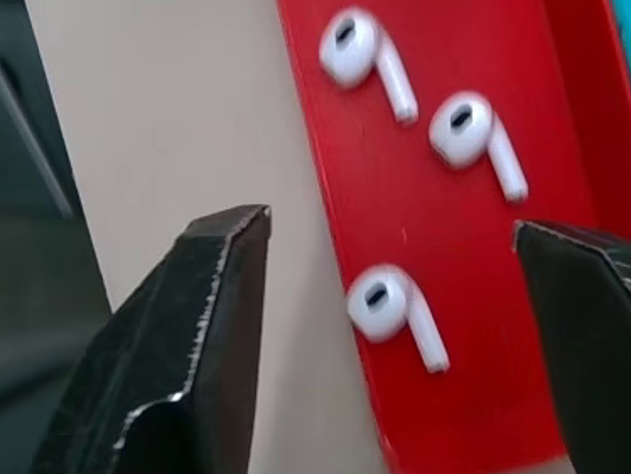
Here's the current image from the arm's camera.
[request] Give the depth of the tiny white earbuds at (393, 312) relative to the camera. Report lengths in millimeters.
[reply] 173 mm.
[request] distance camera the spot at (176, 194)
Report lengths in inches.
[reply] 7.2 in.
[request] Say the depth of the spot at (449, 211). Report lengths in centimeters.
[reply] 18.2 cm.
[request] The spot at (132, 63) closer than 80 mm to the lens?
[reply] No.
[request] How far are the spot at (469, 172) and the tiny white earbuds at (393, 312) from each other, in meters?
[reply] 0.045 m.
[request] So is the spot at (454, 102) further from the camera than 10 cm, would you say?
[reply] Yes.
